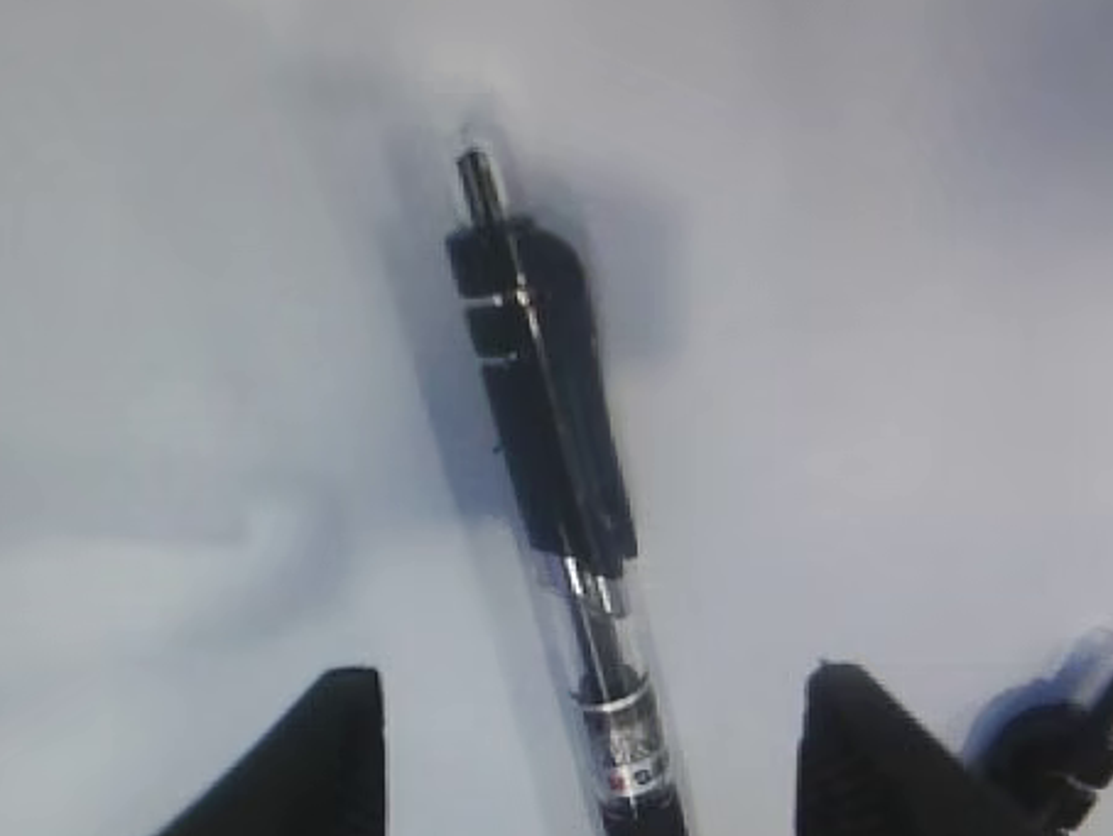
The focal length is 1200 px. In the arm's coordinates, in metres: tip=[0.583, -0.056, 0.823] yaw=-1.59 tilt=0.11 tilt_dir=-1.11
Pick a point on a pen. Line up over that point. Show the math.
Pen: at (518, 273)
Where the gripper would land: (563, 578)
Error right in the image ≈ -0.005 m
Error up in the image ≈ 0.041 m
Image right, in the arm's axes = (cos(yaw), sin(yaw)) = (cos(-1.59), sin(-1.59)) = (-0.019, -1.000)
Image up, in the arm's axes = (-sin(yaw), cos(yaw)) = (1.000, -0.019)
Move = error right × image right + error up × image up = -0.005 × (-0.019, -1.000) + 0.041 × (1.000, -0.019) = (0.041, 0.004) m
Goal = tip + move = (0.583, -0.056) + (0.041, 0.004) = (0.624, -0.052) m
Length of the move = √(0.041² + 0.004²) = 0.041 m
Lined up before the move (within 0.02 m)? 0.041 ≥ 0.02, so no
